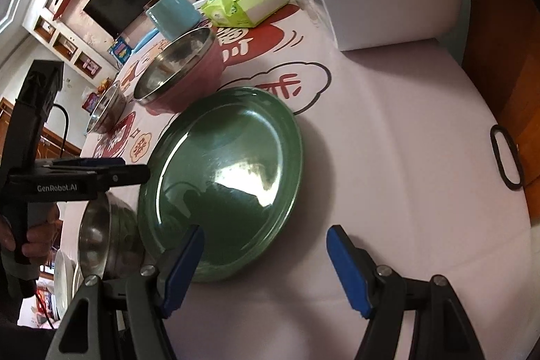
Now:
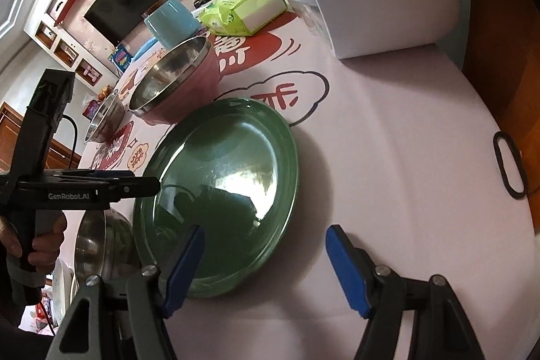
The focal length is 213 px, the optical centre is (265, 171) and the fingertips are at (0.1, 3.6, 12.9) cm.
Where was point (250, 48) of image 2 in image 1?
[253, 39]
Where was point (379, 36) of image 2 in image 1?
[382, 30]
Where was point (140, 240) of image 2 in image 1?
[144, 229]
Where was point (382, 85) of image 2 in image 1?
[384, 77]
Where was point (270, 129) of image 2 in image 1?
[275, 118]
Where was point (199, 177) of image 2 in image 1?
[203, 165]
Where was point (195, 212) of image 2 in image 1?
[200, 199]
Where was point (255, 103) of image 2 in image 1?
[260, 92]
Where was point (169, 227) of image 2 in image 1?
[174, 217]
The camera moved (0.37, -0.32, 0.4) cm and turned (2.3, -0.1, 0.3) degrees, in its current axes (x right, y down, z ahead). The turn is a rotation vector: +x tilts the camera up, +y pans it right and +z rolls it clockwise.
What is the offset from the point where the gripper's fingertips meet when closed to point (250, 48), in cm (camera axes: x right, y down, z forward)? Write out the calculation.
Match in image 1: (253, 39)
Lens distortion: too large to triangulate
Depth by eye ≈ 27.2 cm
Right of the camera ≈ -2.3 cm
Down from the camera ≈ -18.0 cm
Offset = (right, down, depth) − fingertips = (-2.3, -18.0, 27.2) − (0.1, 3.6, 12.9) = (-2.4, -21.6, 14.3) cm
Would closing now pinch that exact spot? no
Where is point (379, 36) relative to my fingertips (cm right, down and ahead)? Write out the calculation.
Match in image 1: (382, 30)
Lens distortion: too large to triangulate
Depth by eye ≈ 13.8 cm
Right of the camera ≈ 10.0 cm
Down from the camera ≈ -11.8 cm
Offset = (right, down, depth) − fingertips = (10.0, -11.8, 13.8) − (0.1, 3.6, 12.9) = (9.9, -15.4, 0.9) cm
Would closing now pinch that exact spot? no
